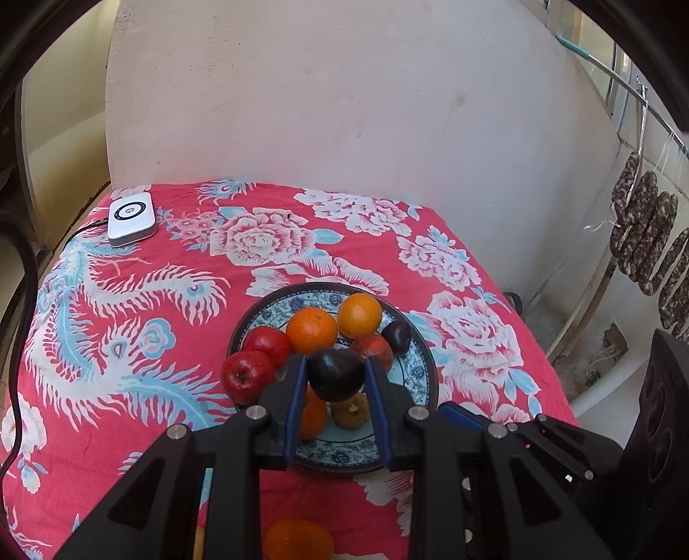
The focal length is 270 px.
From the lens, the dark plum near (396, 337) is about 7.4 inches away.
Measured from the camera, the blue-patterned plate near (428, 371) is 7.3 inches away.
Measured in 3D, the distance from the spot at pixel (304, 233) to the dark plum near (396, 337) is 6.6 inches.
